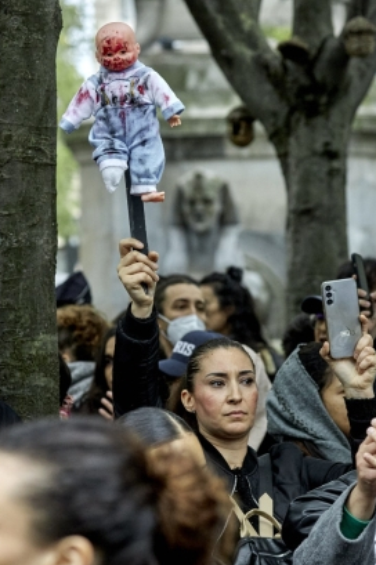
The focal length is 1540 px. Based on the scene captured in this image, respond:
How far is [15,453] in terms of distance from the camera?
2.71 meters

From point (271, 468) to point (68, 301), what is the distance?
4190mm

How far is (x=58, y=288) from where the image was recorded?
1016 centimetres

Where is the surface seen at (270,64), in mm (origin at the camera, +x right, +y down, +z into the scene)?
(533, -1415, 10031)

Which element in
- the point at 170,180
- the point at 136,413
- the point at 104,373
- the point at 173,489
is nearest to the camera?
the point at 173,489

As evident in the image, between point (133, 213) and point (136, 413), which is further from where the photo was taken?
point (133, 213)

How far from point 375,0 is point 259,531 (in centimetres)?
641

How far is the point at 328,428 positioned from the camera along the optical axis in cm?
650

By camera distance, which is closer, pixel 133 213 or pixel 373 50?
pixel 133 213

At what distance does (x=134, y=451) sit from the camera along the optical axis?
2794 millimetres

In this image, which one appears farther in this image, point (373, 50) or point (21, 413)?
point (373, 50)

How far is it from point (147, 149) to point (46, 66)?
0.73 metres

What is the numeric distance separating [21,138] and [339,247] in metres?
4.88

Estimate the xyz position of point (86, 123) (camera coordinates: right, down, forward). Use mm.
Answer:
(-1067, -1668, 16233)

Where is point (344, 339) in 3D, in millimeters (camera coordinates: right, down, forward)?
(580, 210, 5700)

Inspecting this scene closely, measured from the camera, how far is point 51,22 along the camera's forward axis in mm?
5964

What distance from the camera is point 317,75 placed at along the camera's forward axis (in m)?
10.00

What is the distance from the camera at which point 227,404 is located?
586 centimetres

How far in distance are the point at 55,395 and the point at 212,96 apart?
11.0 metres

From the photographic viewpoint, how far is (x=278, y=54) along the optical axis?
33.9 feet

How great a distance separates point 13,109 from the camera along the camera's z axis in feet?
19.4

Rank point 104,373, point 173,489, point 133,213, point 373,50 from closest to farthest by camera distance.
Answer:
point 173,489
point 133,213
point 104,373
point 373,50

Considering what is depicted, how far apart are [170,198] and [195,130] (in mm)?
824
